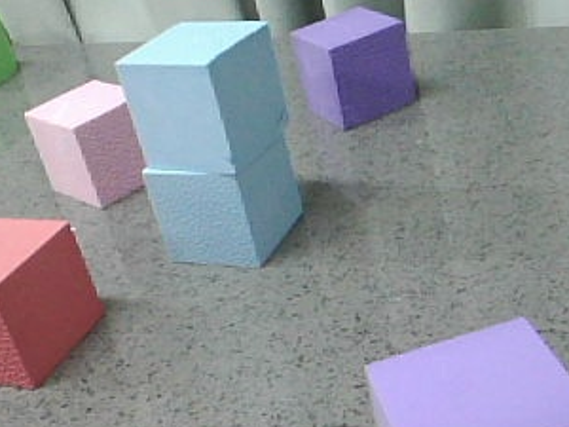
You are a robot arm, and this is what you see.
Need depth of the spot at (219, 348) from the camera.
A: 26.8 centimeters
B: 45.8 centimeters
Answer: B
Give me the depth of the spot at (48, 23).
A: 58.1 centimeters
B: 97.0 centimeters
Answer: B
Please give distance of the spot at (241, 380) from the spot at (256, 217).
A: 4.9 centimeters
B: 10.7 centimeters
Answer: B
